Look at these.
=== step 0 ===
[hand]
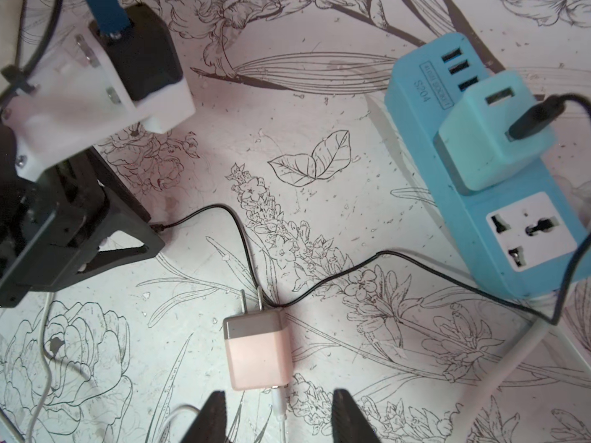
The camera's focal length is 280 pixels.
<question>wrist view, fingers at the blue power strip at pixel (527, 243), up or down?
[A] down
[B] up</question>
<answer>B</answer>
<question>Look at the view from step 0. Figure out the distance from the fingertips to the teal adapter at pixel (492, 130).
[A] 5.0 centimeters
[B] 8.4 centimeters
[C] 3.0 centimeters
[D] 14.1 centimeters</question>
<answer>D</answer>
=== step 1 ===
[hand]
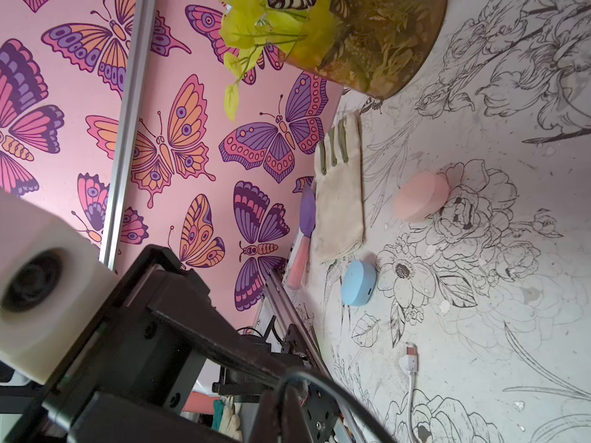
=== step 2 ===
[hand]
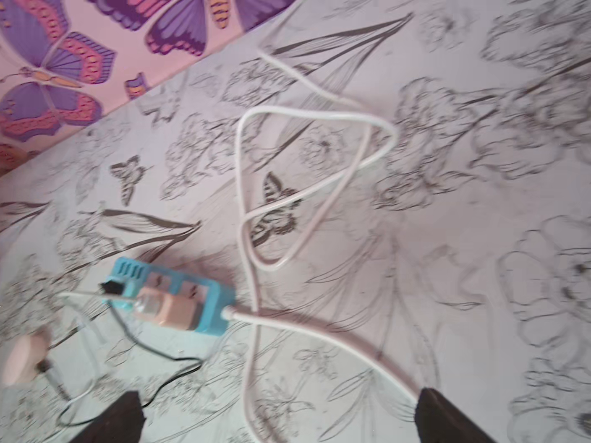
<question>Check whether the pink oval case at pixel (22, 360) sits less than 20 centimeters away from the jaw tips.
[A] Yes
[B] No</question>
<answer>B</answer>
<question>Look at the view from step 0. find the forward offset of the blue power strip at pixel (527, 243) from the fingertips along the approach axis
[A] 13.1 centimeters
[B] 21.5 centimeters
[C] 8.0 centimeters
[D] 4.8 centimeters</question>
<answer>C</answer>
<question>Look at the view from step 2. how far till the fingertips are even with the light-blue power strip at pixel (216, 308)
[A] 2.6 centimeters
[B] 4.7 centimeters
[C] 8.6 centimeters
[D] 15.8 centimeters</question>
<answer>D</answer>
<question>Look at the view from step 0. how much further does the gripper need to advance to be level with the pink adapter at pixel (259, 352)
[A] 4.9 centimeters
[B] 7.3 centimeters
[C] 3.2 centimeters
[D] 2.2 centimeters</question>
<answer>B</answer>
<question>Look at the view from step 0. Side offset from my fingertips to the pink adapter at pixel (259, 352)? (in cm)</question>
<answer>1.3 centimeters to the left</answer>
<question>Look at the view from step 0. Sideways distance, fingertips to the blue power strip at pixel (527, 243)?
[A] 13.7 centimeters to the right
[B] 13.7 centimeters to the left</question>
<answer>A</answer>
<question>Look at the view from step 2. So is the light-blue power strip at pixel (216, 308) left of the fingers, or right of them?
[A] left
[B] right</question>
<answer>A</answer>
